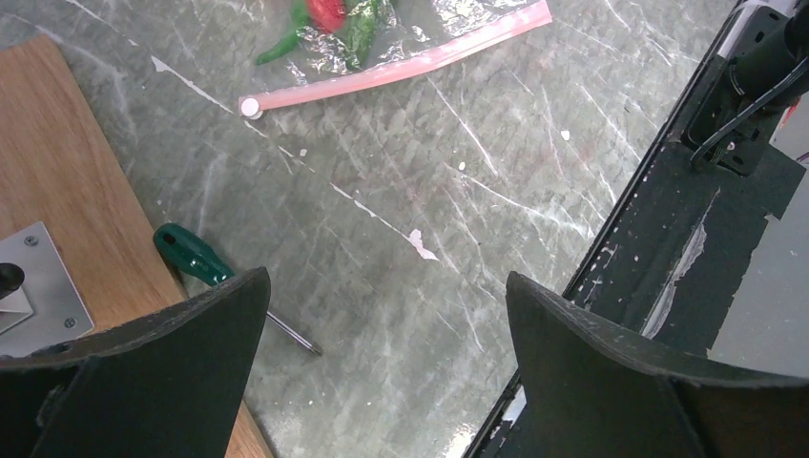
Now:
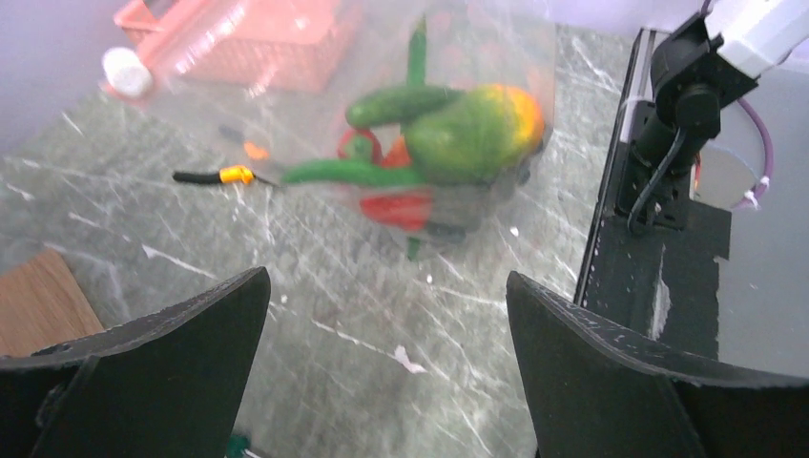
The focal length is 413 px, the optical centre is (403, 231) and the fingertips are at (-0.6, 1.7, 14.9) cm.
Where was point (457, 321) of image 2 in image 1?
[480, 217]
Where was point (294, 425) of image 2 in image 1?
[298, 282]
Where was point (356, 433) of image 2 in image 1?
[357, 303]
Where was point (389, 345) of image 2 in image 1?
[406, 226]
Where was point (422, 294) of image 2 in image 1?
[450, 180]
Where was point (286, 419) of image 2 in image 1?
[291, 275]
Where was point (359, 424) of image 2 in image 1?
[361, 295]
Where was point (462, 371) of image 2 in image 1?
[473, 268]
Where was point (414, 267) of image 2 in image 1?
[448, 149]
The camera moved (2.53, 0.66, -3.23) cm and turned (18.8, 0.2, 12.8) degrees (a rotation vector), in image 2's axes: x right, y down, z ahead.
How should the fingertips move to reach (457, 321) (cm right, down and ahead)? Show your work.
Same point in image 1: (480, 217)
Lens distortion: small
Without the rotation = (480, 217) rotated by (-18.8, -0.2, -12.8) degrees = (492, 337)
Shift in x = 492 - 457 = 35 px
Pixels from centre = 492 - 403 = 89 px
Depth = (focal length · move right - pixels from centre · move ahead) / shift = (413 · 2.53 - 89 · (-3.23)) / 35 = (1044.89 - (-287.47)) / 35 = 1332.36 / 35 = 38.1 cm
Right of the camera = (x - centre x) · depth / focal length = (457 - 403) · 38.1 / 413 = 5.0 cm
Down from the camera = (y - centre y) · depth / focal length = (321 - 231) · 38.1 / 413 = 8.3 cm
From the fingertips = (right, down, depth) - fingertips = (5.0, 8.3, 38.1) - (-0.6, 1.7, 14.9) = (5.6, 6.6, 23.2) cm
Between the fingers? no
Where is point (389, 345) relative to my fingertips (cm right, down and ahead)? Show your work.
Same point in image 1: (406, 226)
Lens distortion: small
Without the rotation = (406, 226) rotated by (-18.8, -0.2, -12.8) degrees = (419, 364)
Shift in x = 419 - 389 = 30 px
Pixels from centre = 419 - 403 = 16 px
Depth = (focal length · move right - pixels from centre · move ahead) / shift = (413 · 2.53 - 16 · (-3.23)) / 30 = (1044.89 - (-51.68)) / 30 = 1096.57 / 30 = 36.6 cm
Right of the camera = (x - centre x) · depth / focal length = (389 - 403) · 36.6 / 413 = -1.2 cm
Down from the camera = (y - centre y) · depth / focal length = (345 - 231) · 36.6 / 413 = 10.1 cm
From the fingertips = (right, down, depth) - fingertips = (-1.2, 10.1, 36.6) - (-0.6, 1.7, 14.9) = (-0.6, 8.4, 21.7) cm
Between the fingers? no
